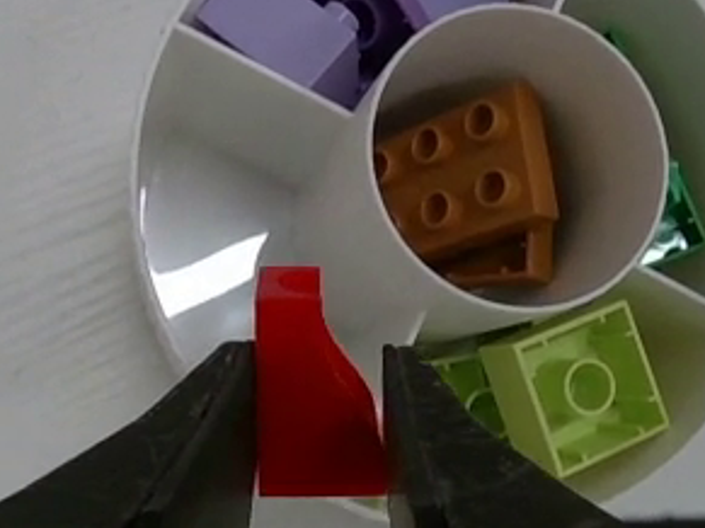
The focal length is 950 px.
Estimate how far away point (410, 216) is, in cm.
22.2
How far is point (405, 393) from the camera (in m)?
0.12
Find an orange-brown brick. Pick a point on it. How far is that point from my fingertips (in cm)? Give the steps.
Where the fingertips would meet: pixel (313, 364), depth ≈ 14.9 cm
Orange-brown brick: pixel (466, 180), depth ≈ 21.6 cm
Forward = object depth - fingertip depth = 21.6 - 14.9 = 6.7 cm
Right of the fingertips ≈ 3.2 cm
Down from the fingertips ≈ -3.4 cm
Distance = √(forward² + right² + down²) = √(6.7² + 3.2² + (-3.4)²) = 8.2 cm
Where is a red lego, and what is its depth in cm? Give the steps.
Pixel: (321, 434)
Opposite edges: (320, 293), (323, 494)
Span in pixels = √((323 - 320)² + (494 - 293)²) = 201 px
Actual span ≈ 3.1 cm
Depth = focal length × actual span / span in pixels = 950 × 3.1 / 201 = 14.7 cm
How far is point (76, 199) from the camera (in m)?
0.28
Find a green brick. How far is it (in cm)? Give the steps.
Pixel: (572, 381)
Opposite edges: (504, 419), (649, 363)
Span in pixels = √((649 - 504)² + (419 - 363)²) = 155 px
Actual span ≈ 3.6 cm
Depth = focal length × actual span / span in pixels = 950 × 3.6 / 155 = 22.1 cm
